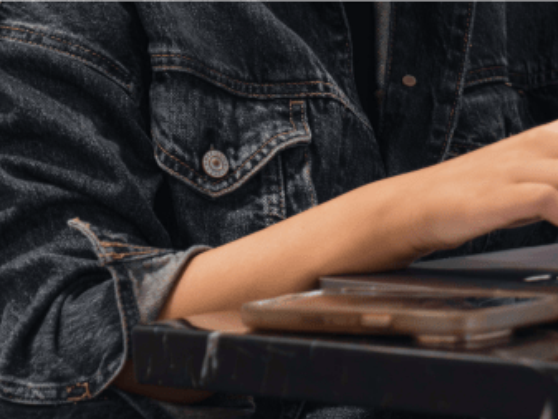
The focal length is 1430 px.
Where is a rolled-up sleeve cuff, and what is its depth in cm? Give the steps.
Position in the image: (134, 280)
Endpoints: (106, 386), (138, 245)
Size in pixels = √((138 - 106)² + (386 - 245)²) = 145 px
True size ≈ 8.0 cm
Depth = focal length · true size / size in pixels = 1430 · 8.0 / 145 = 78.9 cm
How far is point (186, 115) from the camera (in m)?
0.94
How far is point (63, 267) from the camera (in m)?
0.82
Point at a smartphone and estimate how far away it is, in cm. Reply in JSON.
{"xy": [406, 315], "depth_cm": 60.6}
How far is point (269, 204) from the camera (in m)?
0.97
